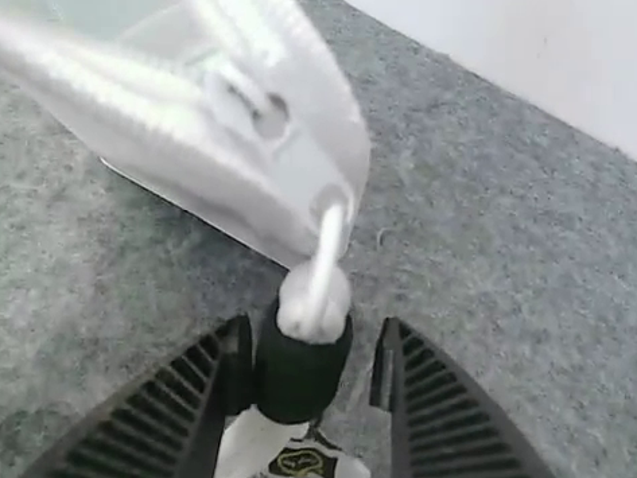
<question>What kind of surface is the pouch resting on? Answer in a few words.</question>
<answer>A grey, felt-like surface</answer>
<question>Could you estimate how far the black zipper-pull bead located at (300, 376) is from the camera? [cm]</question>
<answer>~12.2 centimetres</answer>
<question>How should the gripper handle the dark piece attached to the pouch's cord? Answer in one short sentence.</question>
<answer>Close the jaws firmly around its sides and pull gently so the cord and pouch aren't torn.</answer>
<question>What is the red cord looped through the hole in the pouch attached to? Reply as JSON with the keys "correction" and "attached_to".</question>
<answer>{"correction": "The cord is white, not red.", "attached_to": "a small black piece"}</answer>
